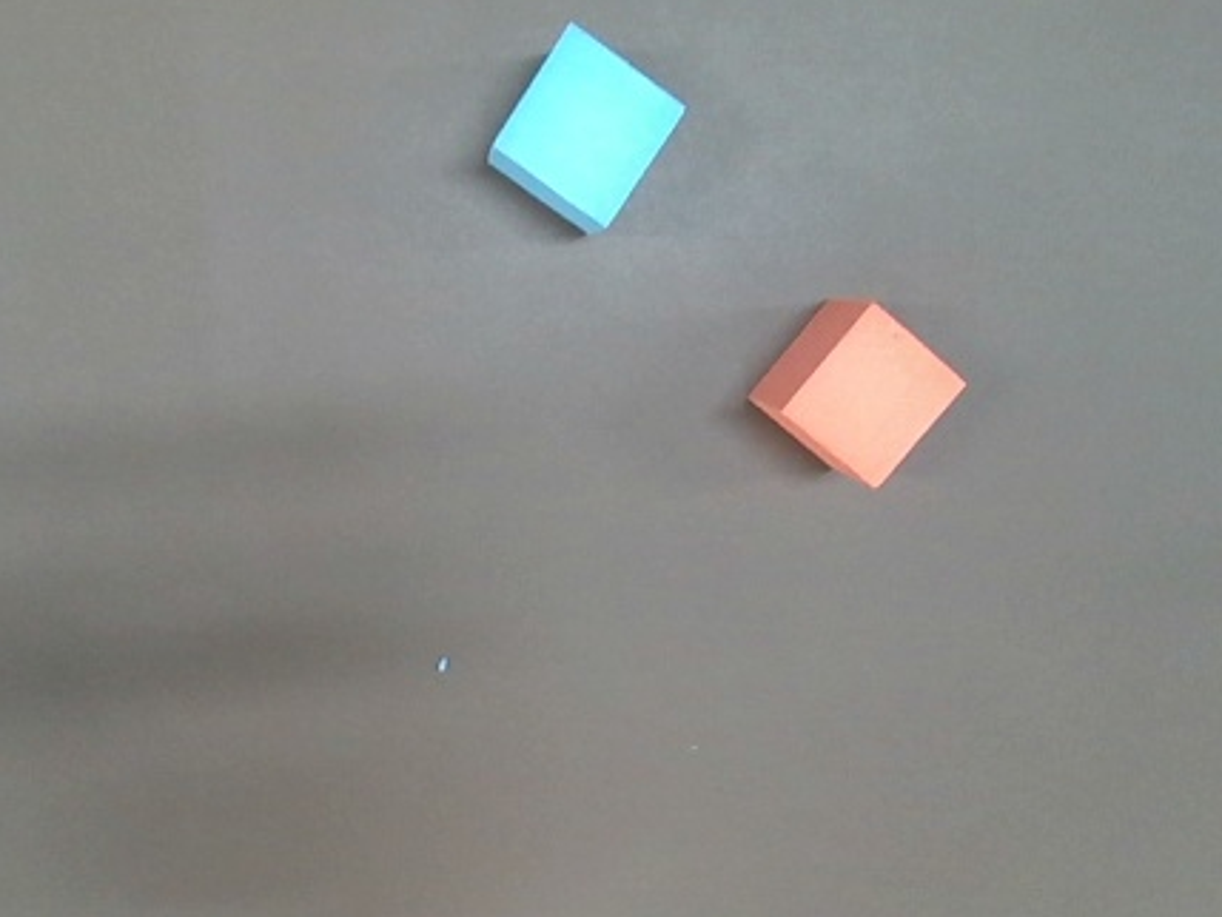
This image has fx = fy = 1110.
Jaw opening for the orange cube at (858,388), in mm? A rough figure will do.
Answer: 76 mm.
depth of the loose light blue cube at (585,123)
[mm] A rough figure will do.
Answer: 462 mm.
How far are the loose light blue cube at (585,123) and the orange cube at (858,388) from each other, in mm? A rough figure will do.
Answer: 167 mm.
